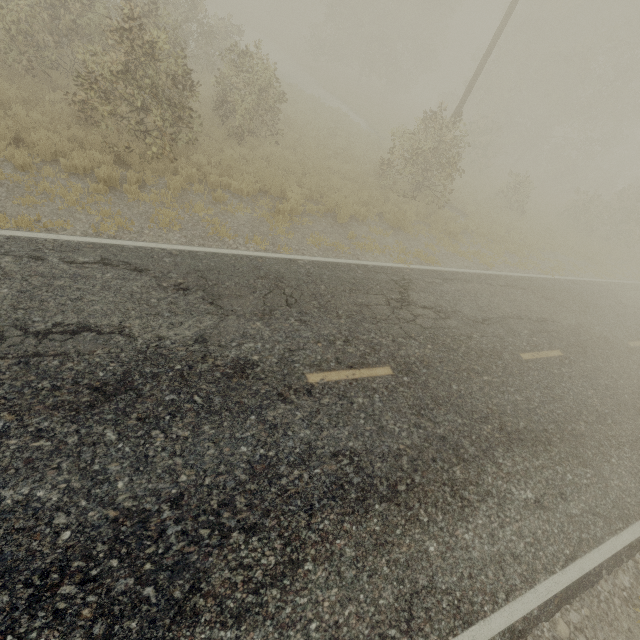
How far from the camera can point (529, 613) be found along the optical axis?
4.15m

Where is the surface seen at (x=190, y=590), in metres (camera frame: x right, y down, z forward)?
(-1.30, 2.71, 3.21)

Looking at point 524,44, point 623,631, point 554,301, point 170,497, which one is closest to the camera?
point 170,497

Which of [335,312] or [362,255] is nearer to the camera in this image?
[335,312]

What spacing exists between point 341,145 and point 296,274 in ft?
38.3

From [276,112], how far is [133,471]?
14836 mm

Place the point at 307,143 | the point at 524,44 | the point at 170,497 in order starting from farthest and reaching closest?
the point at 524,44, the point at 307,143, the point at 170,497

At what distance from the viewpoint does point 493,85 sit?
2473 centimetres

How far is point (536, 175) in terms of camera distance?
30.7 metres

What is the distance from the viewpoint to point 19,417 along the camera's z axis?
3705mm

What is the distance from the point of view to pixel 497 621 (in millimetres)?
3955

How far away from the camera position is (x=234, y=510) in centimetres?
378

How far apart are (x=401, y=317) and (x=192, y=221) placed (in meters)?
5.65

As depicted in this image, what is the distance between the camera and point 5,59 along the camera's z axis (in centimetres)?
981

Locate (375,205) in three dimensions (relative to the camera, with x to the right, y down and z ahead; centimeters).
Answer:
(210, -434, 1212)

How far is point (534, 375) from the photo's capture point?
25.0 feet

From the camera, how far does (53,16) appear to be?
9898mm

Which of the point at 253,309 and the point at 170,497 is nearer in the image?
the point at 170,497

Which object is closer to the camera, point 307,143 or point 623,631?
point 623,631

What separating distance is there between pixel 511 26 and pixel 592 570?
109ft

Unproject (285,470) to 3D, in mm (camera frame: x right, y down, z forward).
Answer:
(-461, 2010, 4273)
